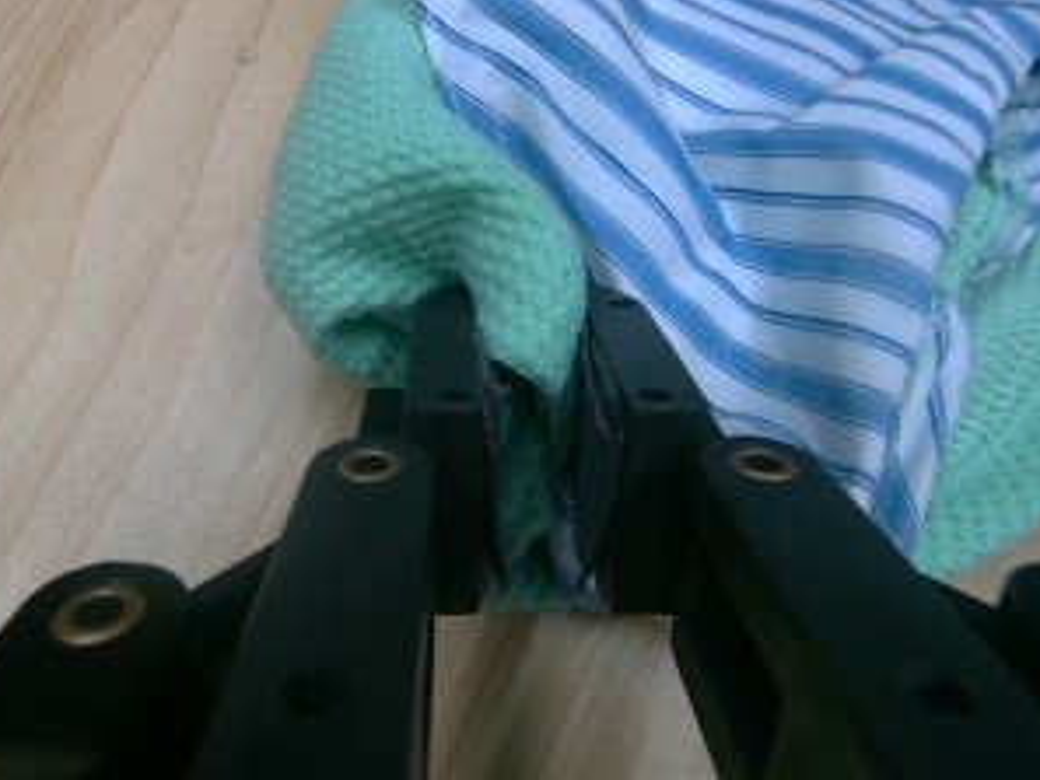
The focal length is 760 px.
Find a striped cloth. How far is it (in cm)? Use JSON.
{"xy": [754, 99], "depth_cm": 13.1}
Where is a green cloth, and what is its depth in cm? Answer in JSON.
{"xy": [404, 211], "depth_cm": 9.5}
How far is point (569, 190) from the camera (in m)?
0.11
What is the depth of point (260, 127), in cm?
13.4
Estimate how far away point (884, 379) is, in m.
0.10
